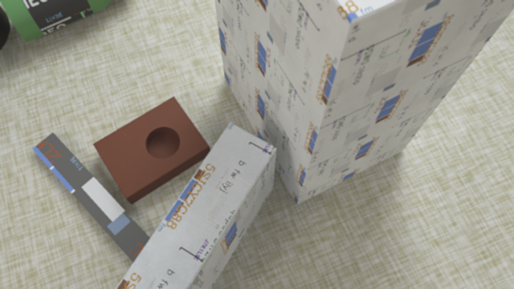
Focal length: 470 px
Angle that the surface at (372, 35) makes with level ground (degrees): 90
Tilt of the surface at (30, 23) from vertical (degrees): 18
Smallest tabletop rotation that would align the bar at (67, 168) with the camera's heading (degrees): 45
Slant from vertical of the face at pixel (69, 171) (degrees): 90
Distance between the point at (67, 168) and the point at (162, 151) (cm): 7
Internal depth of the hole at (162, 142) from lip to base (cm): 1
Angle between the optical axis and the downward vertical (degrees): 22
